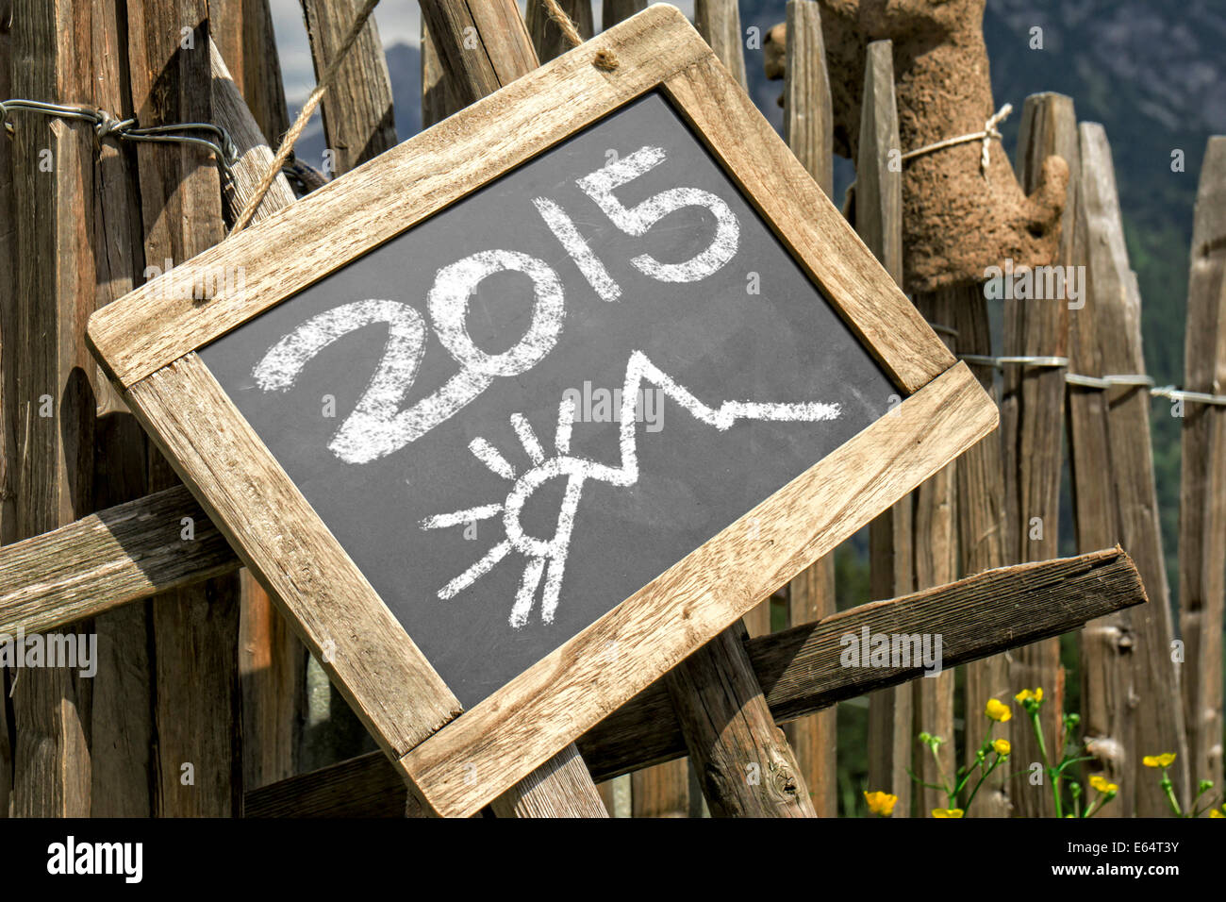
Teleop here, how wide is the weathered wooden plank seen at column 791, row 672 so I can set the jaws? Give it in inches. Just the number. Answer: 2
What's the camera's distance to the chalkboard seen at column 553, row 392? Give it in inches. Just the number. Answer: 27
